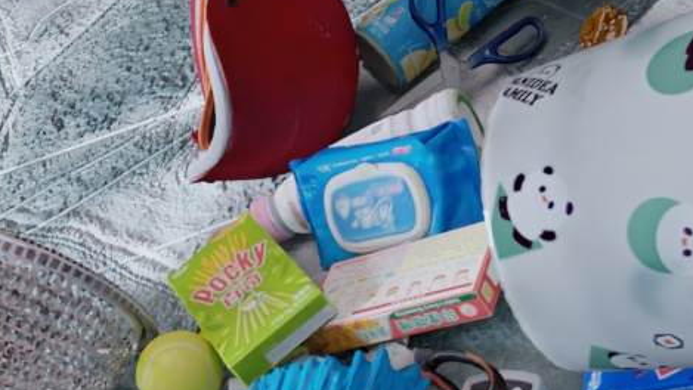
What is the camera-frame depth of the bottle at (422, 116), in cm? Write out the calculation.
Edge pixels: (256, 221), (472, 109)
True size across the line of sight ≈ 19.5 cm
Apparent size = √((472 − 256)² + (221 − 109)²) = 243 px
Focal length ≈ 1360 px
Depth = focal length × true size ÷ apparent size = 1360 × 19.5 ÷ 243 = 109.1 cm
